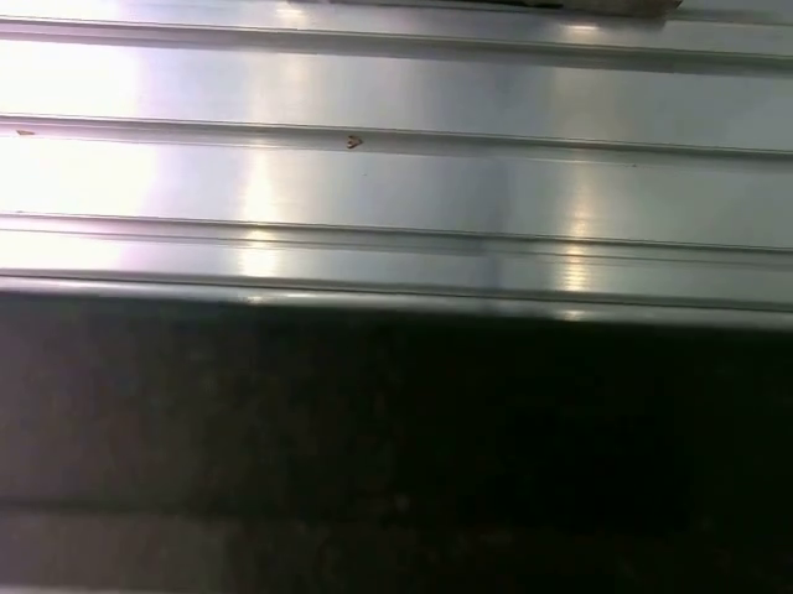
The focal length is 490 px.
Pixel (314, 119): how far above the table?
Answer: Roughly 0.000 metres
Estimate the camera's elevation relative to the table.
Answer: Roughly 0.198 metres
